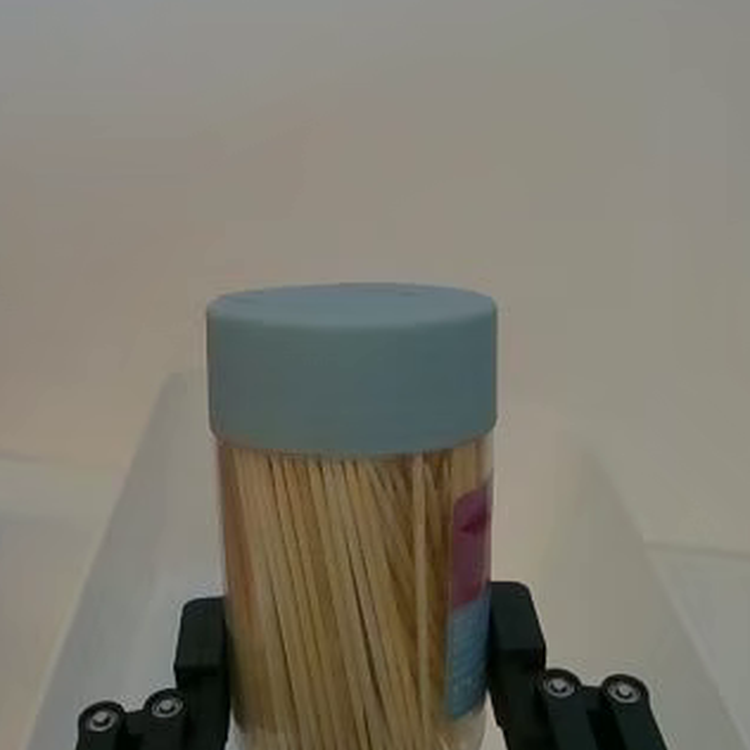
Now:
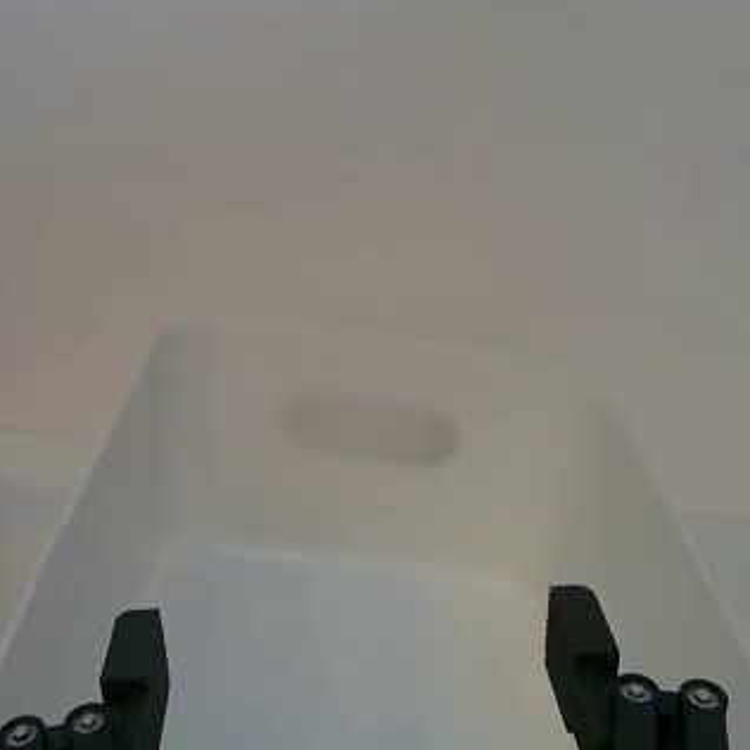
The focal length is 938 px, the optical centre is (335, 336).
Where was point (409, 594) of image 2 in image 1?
hidden
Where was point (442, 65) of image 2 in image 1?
[440, 118]
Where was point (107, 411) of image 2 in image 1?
[105, 440]
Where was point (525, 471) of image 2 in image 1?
[513, 509]
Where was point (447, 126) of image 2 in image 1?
[443, 176]
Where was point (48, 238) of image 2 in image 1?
[52, 273]
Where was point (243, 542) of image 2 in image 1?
hidden
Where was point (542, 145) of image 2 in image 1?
[533, 196]
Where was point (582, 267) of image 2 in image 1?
[569, 311]
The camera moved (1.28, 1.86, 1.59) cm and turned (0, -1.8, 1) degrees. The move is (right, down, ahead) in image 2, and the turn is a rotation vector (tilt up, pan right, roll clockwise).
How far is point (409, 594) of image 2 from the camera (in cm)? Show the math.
Match in image 1: hidden, so can't triangulate
Depth: about 42.2 cm
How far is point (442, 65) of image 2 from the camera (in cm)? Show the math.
Match in image 1: (440, 118)
Lens distortion: small
Without the rotation = (440, 118) rotated by (0, 1.8, -1) degrees = (466, 115)
Disparity in y = 115 - 65 = 50 px
Pixels from centre = 115 - 336 = -221 px
Depth = (focal length * move down - pixels from centre * move ahead) / disparity = (938 * 1.86 - (-221) * 1.59) / 50 = (1744.68 - (-351.39)) / 50 = 2096.07 / 50 = 41.9 cm
